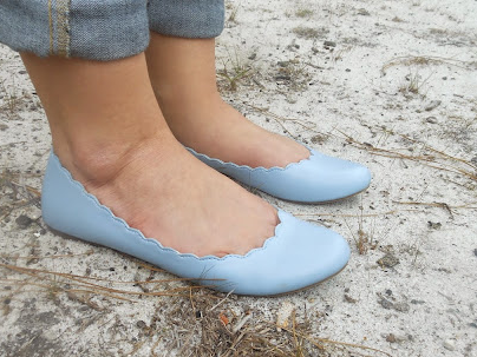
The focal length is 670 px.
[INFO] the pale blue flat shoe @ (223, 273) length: 0.25 m
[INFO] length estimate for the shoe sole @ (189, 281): 0.27 m
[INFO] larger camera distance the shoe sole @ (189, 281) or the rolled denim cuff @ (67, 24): the shoe sole
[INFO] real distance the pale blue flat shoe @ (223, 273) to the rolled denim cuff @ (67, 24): 0.23 m
